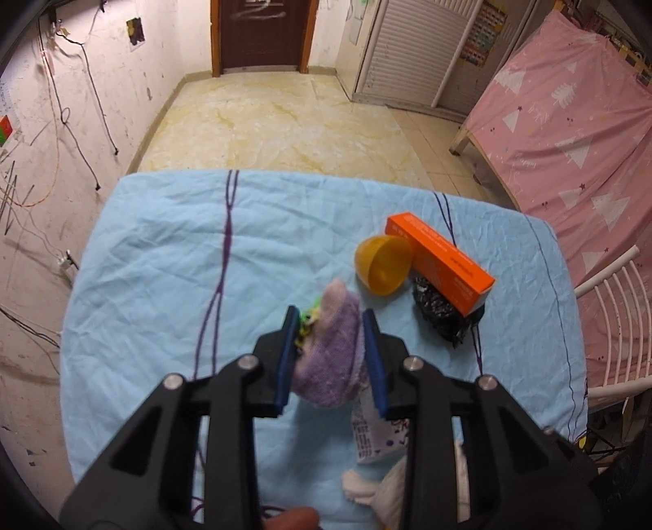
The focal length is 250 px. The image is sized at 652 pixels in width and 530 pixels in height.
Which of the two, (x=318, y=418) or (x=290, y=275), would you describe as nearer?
(x=318, y=418)

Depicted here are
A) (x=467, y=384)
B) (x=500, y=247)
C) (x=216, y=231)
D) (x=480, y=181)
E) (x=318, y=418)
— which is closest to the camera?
(x=467, y=384)

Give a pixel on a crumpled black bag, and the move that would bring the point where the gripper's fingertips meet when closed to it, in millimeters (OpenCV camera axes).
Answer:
(444, 318), offset (79, 7, 26)

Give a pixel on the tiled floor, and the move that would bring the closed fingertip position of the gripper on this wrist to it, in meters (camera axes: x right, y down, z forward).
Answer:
[277, 122], offset (-0.341, -0.915, 1.326)

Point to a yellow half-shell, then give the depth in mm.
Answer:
(383, 265), 162 mm

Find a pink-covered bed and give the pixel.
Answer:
(571, 122)

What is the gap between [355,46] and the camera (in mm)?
1436

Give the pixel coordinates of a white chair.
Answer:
(619, 318)

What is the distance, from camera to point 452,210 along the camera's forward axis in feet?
0.786

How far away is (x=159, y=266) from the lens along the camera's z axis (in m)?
0.159

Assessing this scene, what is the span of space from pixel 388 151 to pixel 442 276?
1.540m

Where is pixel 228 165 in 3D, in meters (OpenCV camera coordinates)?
(-0.546, -0.495, 1.219)

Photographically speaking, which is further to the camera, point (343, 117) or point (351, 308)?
point (343, 117)

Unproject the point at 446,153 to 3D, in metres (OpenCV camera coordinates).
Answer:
(0.885, -0.782, 1.641)

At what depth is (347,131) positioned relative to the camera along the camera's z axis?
4.993ft

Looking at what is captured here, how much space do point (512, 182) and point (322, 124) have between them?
127.8 cm

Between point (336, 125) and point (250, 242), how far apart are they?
5.328ft

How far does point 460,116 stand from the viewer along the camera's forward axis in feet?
6.386

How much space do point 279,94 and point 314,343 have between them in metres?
2.067

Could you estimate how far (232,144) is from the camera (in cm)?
130.2

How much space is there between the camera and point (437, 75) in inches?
60.77

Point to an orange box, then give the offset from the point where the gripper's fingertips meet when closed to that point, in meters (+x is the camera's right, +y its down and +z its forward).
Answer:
(440, 257), offset (0.073, -0.035, 0.023)

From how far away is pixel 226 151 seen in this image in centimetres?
126.8
